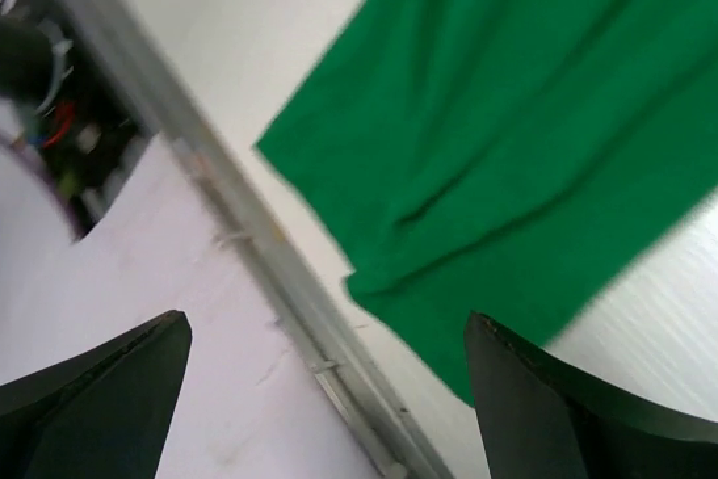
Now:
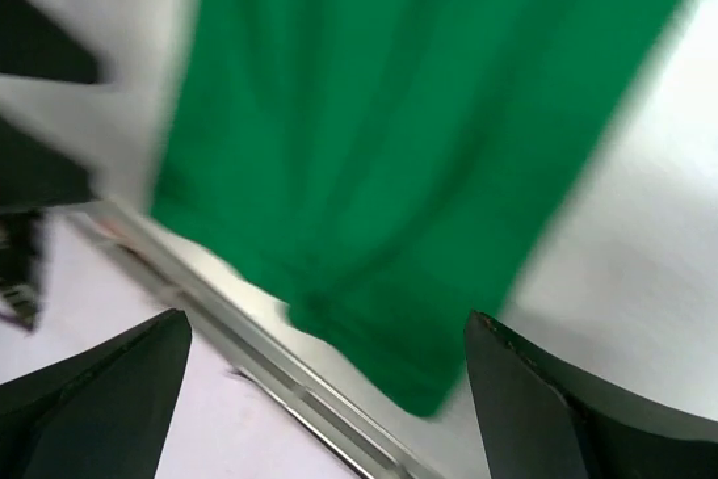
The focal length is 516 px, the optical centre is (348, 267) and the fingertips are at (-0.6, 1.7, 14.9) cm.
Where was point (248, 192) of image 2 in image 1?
[365, 152]
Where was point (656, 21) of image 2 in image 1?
out of view
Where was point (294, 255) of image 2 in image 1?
[388, 225]
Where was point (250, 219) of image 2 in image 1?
[355, 178]
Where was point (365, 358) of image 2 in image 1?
[421, 335]
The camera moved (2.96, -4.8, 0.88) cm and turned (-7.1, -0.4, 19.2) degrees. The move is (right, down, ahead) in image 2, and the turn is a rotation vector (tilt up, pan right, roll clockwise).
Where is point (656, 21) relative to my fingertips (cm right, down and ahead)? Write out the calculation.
Same point in image 1: out of view, so can't triangulate
Estimated depth ≈ 14.0 cm
Right of the camera ≈ 8.5 cm
Down from the camera ≈ -6.8 cm
From the fingertips = (right, down, depth) - fingertips = (8.5, -6.8, 14.0) - (-0.6, 1.7, 14.9) = (9.1, -8.5, -0.9) cm
Would closing now pinch that exact spot? no
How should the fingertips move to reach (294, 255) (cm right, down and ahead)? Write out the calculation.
Same point in image 1: (388, 225)
Lens distortion: small
Without the rotation = (388, 225) rotated by (7.1, 0.4, -19.2) degrees = (365, 149)
Shift in y = 149 - 255 = -106 px
Pixels from centre = 149 - 267 = -118 px
Depth = (focal length * move down - pixels from centre * move ahead) / shift = (516 * (-4.8) - (-118) * 0.88) / (-106) = (-2476.8 - (-103.84)) / (-106) = -2372.96 / (-106) = 22.4 cm
Right of the camera = (x - centre x) * depth / focal length = (294 - 348) * 22.4 / 516 = -2.3 cm
Down from the camera = (y - centre y) * depth / focal length = (255 - 267) * 22.4 / 516 = -0.5 cm
From the fingertips = (right, down, depth) - fingertips = (-2.3, -0.5, 22.4) - (-0.6, 1.7, 14.9) = (-1.7, -2.2, 7.5) cm
Would closing now pinch that exact spot? no
